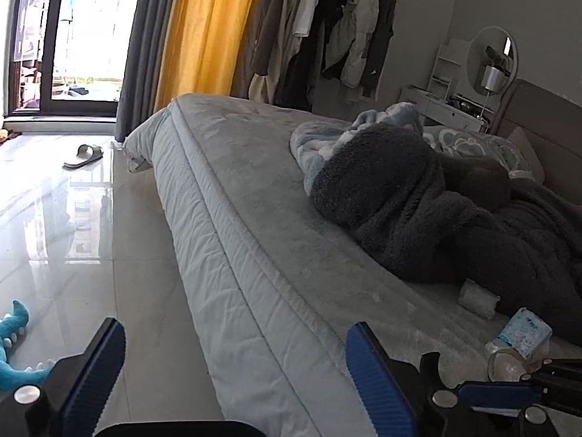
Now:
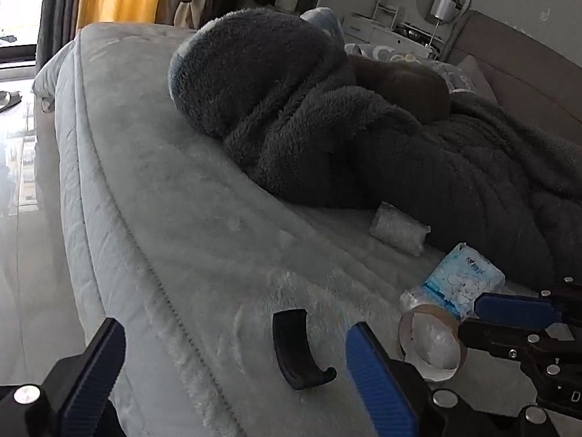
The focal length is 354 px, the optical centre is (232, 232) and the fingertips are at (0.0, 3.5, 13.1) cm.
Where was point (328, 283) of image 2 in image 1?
[441, 337]
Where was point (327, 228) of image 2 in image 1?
[430, 299]
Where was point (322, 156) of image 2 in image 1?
[431, 247]
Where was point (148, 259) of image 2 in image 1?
[326, 320]
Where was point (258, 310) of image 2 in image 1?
[406, 355]
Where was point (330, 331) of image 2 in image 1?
[448, 368]
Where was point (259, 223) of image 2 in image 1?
[392, 296]
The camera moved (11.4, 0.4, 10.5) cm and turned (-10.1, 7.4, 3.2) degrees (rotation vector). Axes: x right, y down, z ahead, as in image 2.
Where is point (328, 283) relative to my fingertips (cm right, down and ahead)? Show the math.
Match in image 1: (441, 337)
Lens distortion: too large to triangulate
Depth ≈ 25.8 cm
Right of the camera ≈ 7.2 cm
Down from the camera ≈ 3.8 cm
From the fingertips = (right, down, depth) - fingertips = (7.2, 3.8, 25.8) - (0.0, 3.5, 13.1) = (7.2, 0.3, 12.7) cm
If I closed now, would that point be between the fingertips? no
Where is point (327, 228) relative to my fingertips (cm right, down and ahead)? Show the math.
Match in image 1: (430, 299)
Lens distortion: too large to triangulate
Depth ≈ 32.8 cm
Right of the camera ≈ 9.0 cm
Down from the camera ≈ -0.3 cm
From the fingertips = (right, down, depth) - fingertips = (9.0, -0.3, 32.8) - (0.0, 3.5, 13.1) = (9.0, -3.8, 19.7) cm
If I closed now, would that point be between the fingertips? no
